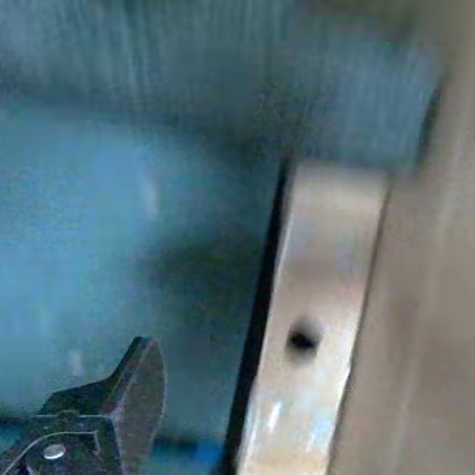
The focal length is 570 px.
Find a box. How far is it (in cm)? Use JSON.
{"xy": [304, 406], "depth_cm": 32.1}
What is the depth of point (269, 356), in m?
0.31
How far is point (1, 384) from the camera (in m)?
0.30
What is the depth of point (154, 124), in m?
0.28
